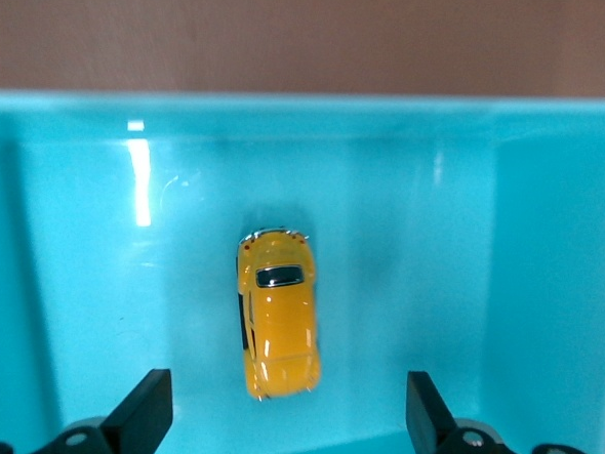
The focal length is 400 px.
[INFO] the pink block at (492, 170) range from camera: No pink block visible.
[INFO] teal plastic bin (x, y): (538, 235)
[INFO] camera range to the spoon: Not in frame.
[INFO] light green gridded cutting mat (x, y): No light green gridded cutting mat in this image.
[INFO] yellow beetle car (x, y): (278, 324)
